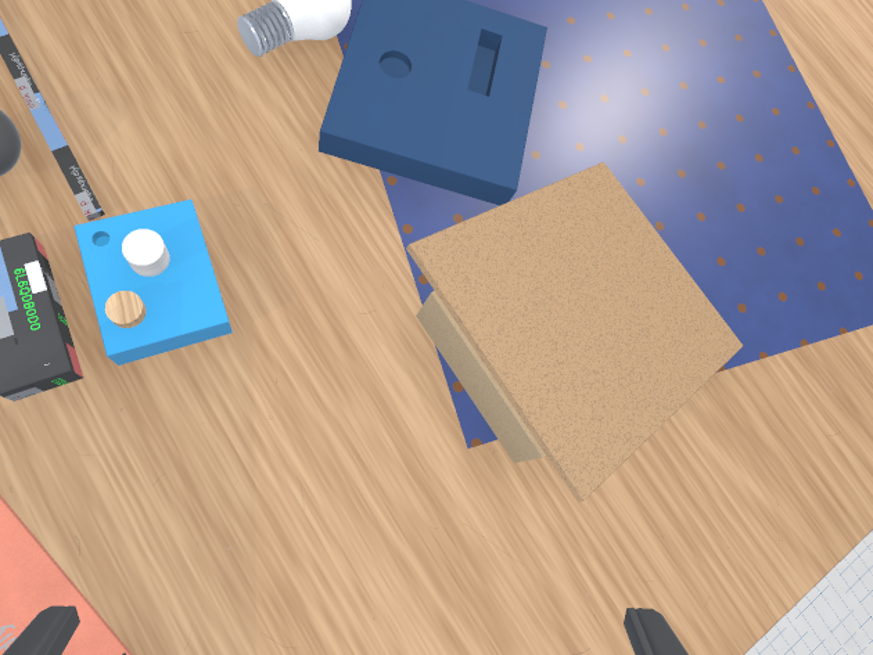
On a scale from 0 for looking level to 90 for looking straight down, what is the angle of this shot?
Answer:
69 deg
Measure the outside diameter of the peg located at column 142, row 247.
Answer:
2 centimetres
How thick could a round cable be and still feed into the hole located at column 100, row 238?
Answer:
1 centimetre
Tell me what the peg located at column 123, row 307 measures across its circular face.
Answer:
2 centimetres
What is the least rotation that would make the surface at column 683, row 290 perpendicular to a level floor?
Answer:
73 deg
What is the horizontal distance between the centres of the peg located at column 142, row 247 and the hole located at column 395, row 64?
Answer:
20 centimetres
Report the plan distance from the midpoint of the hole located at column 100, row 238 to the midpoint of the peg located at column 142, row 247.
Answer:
3 centimetres
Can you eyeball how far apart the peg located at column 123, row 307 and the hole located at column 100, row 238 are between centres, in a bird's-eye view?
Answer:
4 centimetres
